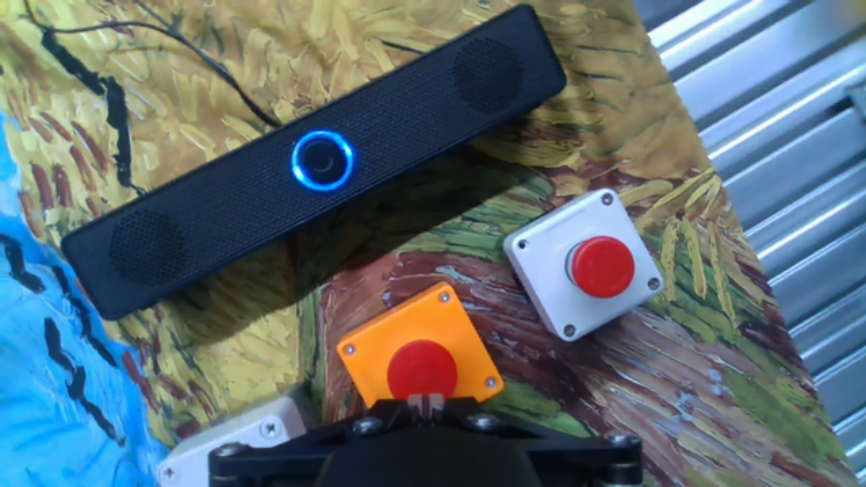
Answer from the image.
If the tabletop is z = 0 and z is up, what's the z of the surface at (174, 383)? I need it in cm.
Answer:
0.0 cm
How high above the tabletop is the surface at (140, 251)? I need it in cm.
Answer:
5.3 cm
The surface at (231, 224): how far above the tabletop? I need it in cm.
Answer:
5.4 cm
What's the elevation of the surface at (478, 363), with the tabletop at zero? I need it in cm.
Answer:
6.3 cm
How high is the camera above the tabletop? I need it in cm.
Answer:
42.6 cm
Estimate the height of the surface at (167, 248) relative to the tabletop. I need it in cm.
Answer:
5.3 cm
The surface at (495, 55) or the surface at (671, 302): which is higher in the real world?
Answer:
the surface at (495, 55)
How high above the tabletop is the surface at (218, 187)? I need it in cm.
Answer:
5.5 cm
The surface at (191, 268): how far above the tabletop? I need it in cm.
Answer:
5.3 cm
